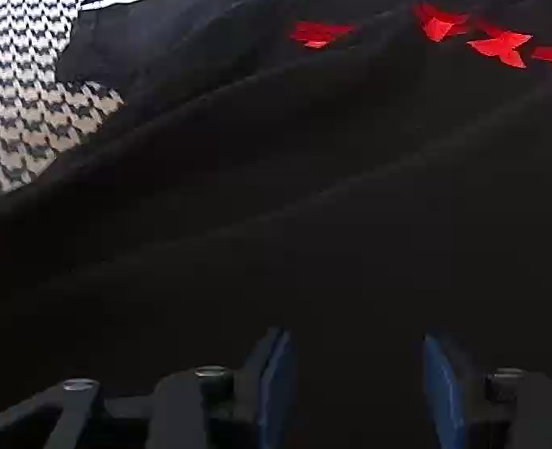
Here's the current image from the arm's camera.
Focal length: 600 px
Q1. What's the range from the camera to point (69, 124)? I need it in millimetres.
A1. 376 millimetres

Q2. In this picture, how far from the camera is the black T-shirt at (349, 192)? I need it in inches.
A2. 11.1 inches

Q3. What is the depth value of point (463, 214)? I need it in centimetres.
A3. 26.2 centimetres

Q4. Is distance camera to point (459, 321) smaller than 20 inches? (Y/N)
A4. Y

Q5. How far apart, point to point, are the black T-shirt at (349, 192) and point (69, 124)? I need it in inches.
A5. 7.9 inches

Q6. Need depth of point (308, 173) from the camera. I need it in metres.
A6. 0.297 metres

